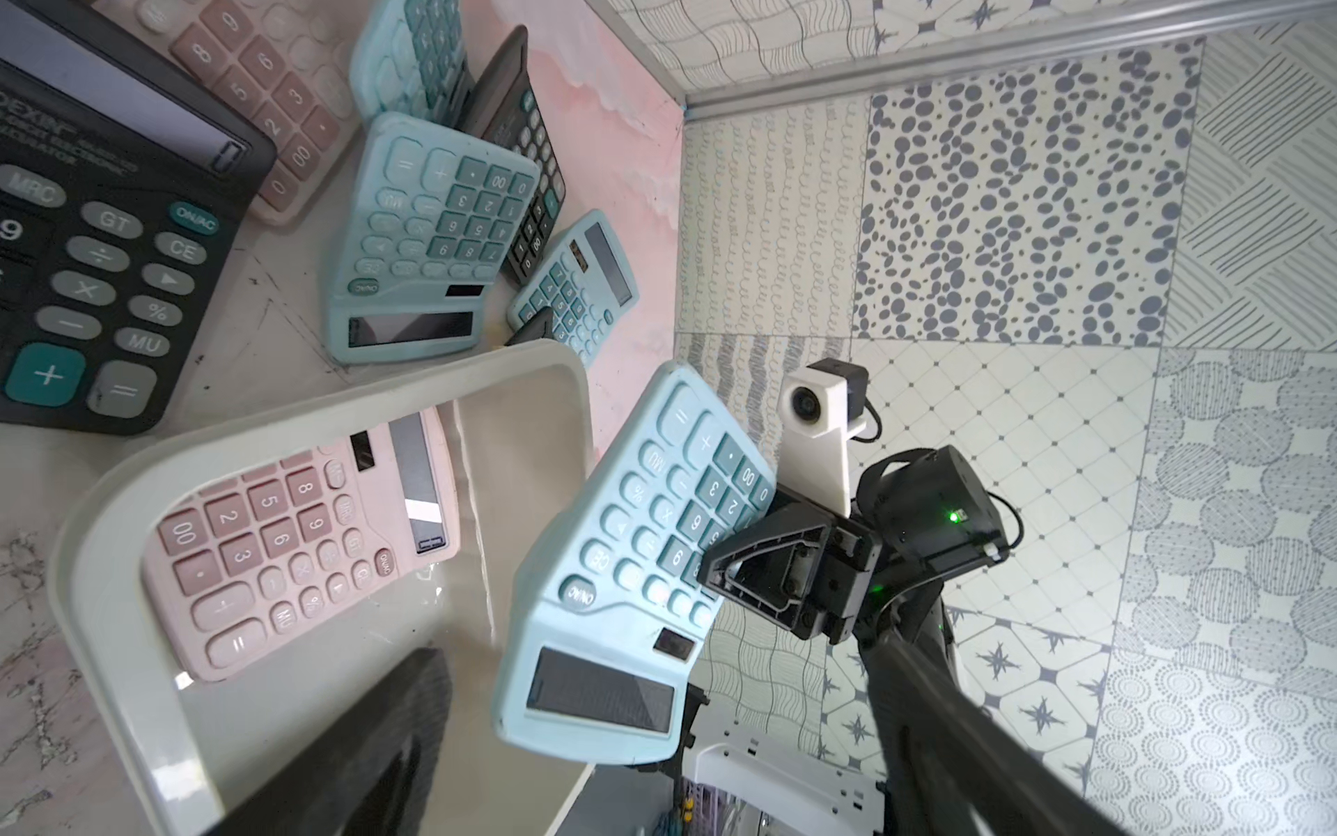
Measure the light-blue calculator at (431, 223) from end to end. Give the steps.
Real size ≈ 14.9 cm
Endpoints: (388, 361), (460, 133)
Size in the image = √((460 − 388)² + (361 − 133)²) = 239 px
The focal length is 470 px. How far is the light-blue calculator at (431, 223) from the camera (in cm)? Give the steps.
Distance from the camera = focal length × real size / size in the image = 470 × 14.9 / 239 = 29.3 cm
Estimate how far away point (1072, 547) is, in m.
0.610
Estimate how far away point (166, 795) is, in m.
0.129
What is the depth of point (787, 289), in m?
0.740
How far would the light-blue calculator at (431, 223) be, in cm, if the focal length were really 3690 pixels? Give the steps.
Distance from the camera = focal length × real size / size in the image = 3690 × 14.9 / 239 = 230.0 cm
